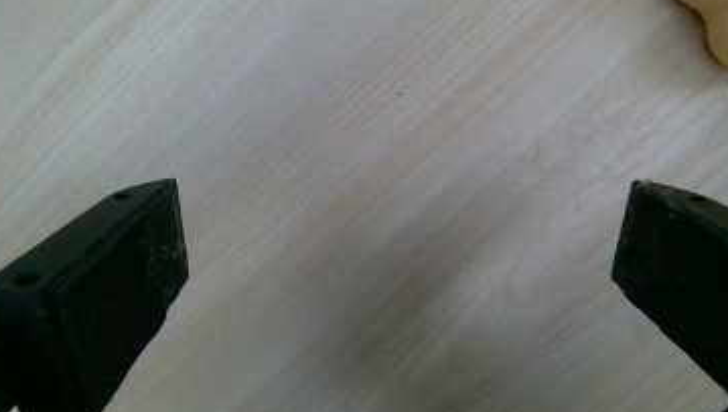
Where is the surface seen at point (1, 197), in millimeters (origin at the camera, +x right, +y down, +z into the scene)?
(-116, -3, 140)

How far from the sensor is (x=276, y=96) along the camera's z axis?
0.450ft

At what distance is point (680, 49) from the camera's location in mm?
134

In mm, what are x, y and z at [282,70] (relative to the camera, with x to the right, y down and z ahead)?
(-25, -43, 137)

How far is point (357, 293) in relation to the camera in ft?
0.460

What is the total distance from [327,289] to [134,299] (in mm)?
73

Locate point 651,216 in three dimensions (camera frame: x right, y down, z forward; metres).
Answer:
(0.053, 0.002, 0.079)

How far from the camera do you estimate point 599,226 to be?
5.43 inches

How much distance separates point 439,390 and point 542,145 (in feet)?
0.278

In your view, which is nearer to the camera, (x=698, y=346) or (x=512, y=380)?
(x=698, y=346)

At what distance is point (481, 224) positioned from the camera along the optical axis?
139 mm

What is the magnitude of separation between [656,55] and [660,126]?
2.2 cm

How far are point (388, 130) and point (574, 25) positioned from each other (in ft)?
0.219

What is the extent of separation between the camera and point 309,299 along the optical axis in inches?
5.54

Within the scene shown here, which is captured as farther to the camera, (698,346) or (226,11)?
(226,11)

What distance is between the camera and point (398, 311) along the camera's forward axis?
14.0 cm

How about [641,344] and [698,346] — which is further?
[641,344]

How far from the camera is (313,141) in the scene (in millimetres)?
138

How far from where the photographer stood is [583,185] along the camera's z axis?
0.451 ft

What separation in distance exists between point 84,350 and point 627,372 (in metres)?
0.150

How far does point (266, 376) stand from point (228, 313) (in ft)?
0.078
